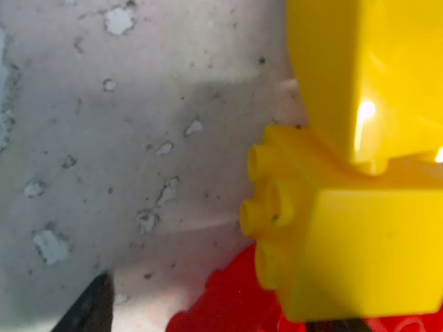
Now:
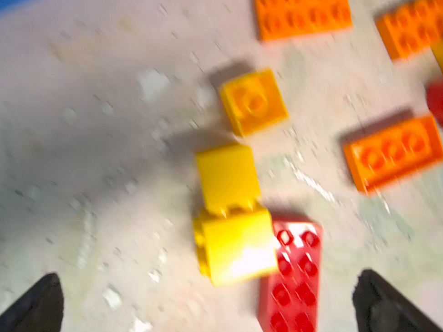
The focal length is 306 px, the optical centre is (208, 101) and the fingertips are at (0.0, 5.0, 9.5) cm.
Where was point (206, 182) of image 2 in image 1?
[360, 75]
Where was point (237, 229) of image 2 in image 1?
[399, 219]
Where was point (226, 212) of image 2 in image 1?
[379, 168]
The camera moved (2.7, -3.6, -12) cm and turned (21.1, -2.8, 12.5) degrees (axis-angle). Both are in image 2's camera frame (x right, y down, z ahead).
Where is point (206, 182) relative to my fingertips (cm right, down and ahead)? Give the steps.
Same point in image 1: (360, 75)
Lens distortion: small
Corrected for the turn = (360, 75) rotated by (-21.1, 2.8, -12.5) degrees = (385, 154)
Shift in x = 385 - 206 = 179 px
Pixels from centre = 385 - 208 = 177 px
Depth = (focal length · move right - pixels from centre · move ahead) / shift = (306 · 2.7 - 177 · (-12)) / 179 = (826.2 - (-2124)) / 179 = 2950.2 / 179 = 16.5 cm
Right of the camera ≈ -0.1 cm
Down from the camera ≈ 4.1 cm
From the fingertips = (right, down, depth) - fingertips = (-0.1, 4.1, 16.5) - (0.0, 5.0, 9.5) = (-0.1, -0.9, 7.0) cm
Between the fingers? no
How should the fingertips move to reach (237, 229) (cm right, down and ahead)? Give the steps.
Same point in image 1: (399, 219)
Lens distortion: small
Corrected for the turn = (399, 219) rotated by (-21.1, 2.8, -12.5) degrees = (509, 321)
Shift in x = 509 - 237 = 272 px
Pixels from centre = 509 - 208 = 301 px
Depth = (focal length · move right - pixels from centre · move ahead) / shift = (306 · 2.7 - 301 · (-12)) / 272 = (826.2 - (-3612)) / 272 = 4438.2 / 272 = 16.3 cm
Right of the camera ≈ 1.6 cm
Down from the camera ≈ 6.3 cm
From the fingertips = (right, down, depth) - fingertips = (1.6, 6.3, 16.3) - (0.0, 5.0, 9.5) = (1.6, 1.3, 6.8) cm
Between the fingers? no
